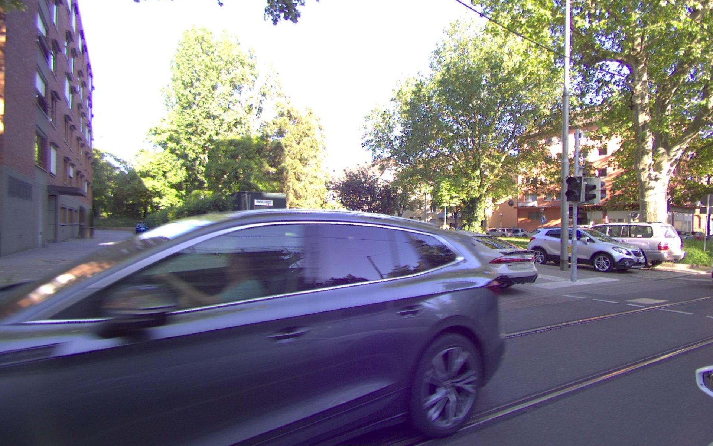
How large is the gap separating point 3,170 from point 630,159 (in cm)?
2766

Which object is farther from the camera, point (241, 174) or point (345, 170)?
point (345, 170)

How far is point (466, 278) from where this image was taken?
2.90m

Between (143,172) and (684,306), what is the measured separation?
77.1 meters

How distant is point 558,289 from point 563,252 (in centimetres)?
527

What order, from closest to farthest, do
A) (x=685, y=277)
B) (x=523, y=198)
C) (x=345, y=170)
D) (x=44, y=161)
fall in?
(x=685, y=277) → (x=44, y=161) → (x=345, y=170) → (x=523, y=198)

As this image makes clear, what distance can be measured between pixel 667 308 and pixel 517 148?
4351 centimetres

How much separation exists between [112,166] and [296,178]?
5586cm

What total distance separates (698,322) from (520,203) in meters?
57.9

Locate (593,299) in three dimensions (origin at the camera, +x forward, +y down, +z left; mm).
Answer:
(7710, 1497, -4931)

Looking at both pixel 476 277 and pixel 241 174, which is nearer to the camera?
pixel 476 277

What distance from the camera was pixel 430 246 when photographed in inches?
113

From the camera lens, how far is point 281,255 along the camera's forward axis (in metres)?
3.05

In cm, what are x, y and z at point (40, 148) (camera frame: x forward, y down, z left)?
(2118, -429, 1848)

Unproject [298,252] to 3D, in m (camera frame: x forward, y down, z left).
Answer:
(2.64, 0.18, 0.44)

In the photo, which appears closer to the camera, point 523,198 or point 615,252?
point 615,252

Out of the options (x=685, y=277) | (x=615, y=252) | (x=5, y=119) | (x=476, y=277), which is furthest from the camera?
(x=5, y=119)

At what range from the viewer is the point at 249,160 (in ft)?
128

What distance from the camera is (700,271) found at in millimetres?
13282

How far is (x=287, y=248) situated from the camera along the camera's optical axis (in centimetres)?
262

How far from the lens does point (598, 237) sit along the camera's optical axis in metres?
14.1

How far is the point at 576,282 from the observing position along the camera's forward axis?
10.3 metres

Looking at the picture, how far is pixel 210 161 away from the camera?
4080cm
